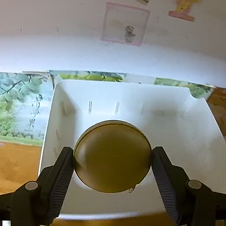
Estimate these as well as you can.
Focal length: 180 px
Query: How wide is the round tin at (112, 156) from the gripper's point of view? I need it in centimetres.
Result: 4.8 cm
